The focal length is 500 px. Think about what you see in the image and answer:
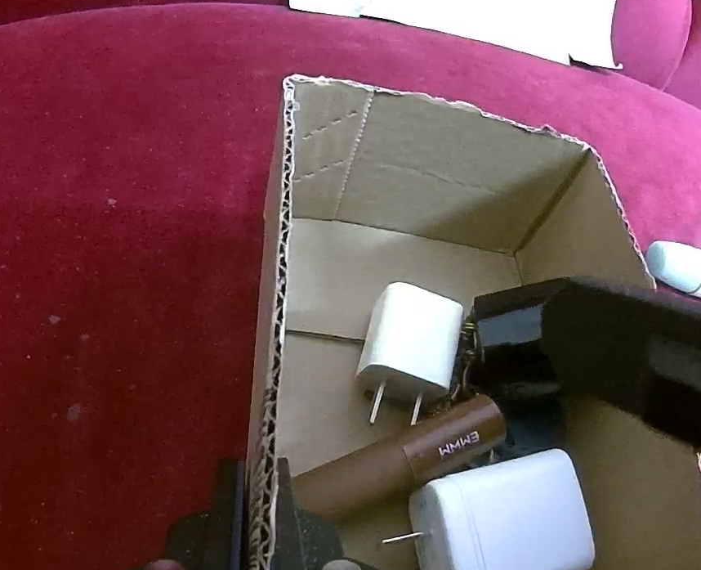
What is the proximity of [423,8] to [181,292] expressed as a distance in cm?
32.2

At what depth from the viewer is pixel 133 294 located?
6.84 inches

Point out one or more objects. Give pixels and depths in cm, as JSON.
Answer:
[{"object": "small white charger", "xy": [408, 339], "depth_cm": 15.4}, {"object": "brown tube", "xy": [404, 456], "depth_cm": 13.8}, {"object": "large white charger", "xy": [501, 527], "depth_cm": 12.6}, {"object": "open cardboard box", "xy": [428, 163], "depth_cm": 18.4}]

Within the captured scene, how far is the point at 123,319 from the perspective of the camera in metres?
0.17

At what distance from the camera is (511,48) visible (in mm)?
378

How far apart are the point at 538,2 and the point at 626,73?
0.14m

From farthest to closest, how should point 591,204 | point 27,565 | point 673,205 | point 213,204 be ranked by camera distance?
point 673,205
point 213,204
point 591,204
point 27,565

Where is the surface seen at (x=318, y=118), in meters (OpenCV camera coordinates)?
(-0.009, -0.057, 0.166)

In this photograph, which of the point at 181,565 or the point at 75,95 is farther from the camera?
the point at 75,95

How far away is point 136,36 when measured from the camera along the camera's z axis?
0.29 meters

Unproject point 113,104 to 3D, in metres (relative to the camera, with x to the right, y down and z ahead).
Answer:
(-0.124, -0.103, 0.241)

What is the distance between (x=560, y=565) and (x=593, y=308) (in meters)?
0.09

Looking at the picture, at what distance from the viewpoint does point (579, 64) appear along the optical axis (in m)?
0.40

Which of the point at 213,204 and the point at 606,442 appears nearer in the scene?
the point at 606,442

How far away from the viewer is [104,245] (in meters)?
0.18

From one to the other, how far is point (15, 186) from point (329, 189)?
146 mm

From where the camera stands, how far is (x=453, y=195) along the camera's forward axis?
197 millimetres

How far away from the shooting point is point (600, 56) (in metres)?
0.41
